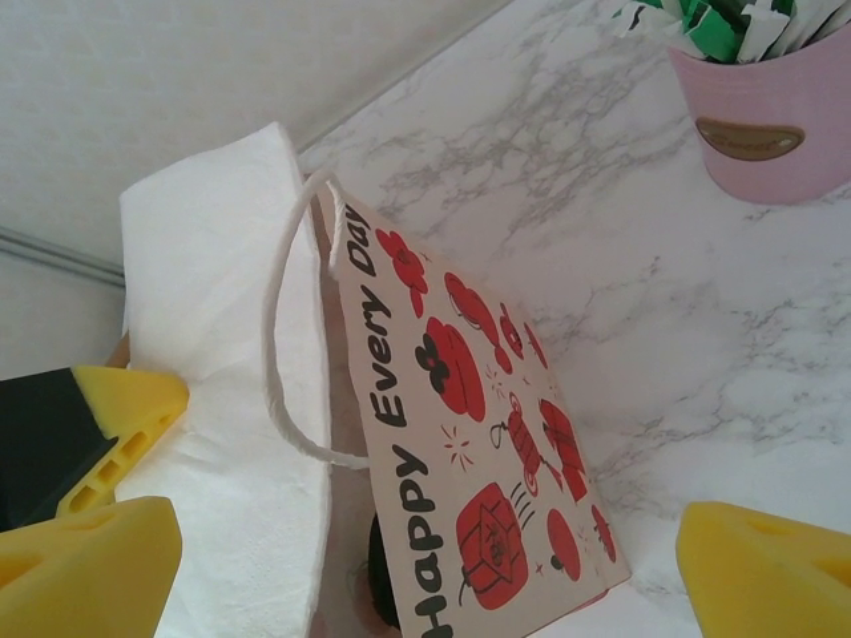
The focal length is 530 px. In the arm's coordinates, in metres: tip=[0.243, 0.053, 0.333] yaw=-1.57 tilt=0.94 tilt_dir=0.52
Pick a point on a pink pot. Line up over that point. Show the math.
Pink pot: pixel (773, 120)
Where the gripper would land: (708, 517)
Gap right in the picture ≈ 0.080 m
Gap up in the picture ≈ 0.200 m
Picture right, in the arm's axes = (cos(yaw), sin(yaw)) = (cos(-1.57), sin(-1.57)) = (0.001, -1.000)
Picture up, in the arm's axes = (-sin(yaw), cos(yaw)) = (1.000, 0.001)
Move = gap right × picture right + gap up × picture up = 0.080 × (0.001, -1.000) + 0.200 × (1.000, 0.001) = (0.200, -0.080) m
Goal = tip + move = (0.243, 0.053) + (0.200, -0.080) = (0.443, -0.027) m
Distance to move = √(0.200² + (-0.080)²) = 0.215 m
Lined up before moving (within 0.02 m)? 0.215 ≥ 0.02, so no
